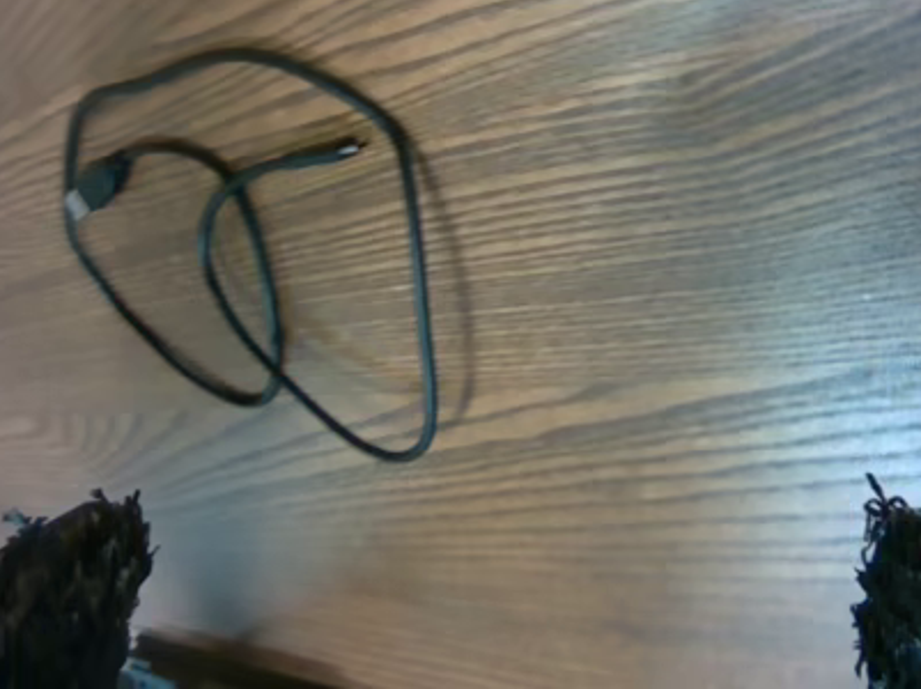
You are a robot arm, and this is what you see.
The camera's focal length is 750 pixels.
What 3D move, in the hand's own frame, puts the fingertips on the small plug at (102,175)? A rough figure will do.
It's 7 in to the left, 1 in down and 9 in forward.
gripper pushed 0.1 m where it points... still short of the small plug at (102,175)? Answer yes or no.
yes
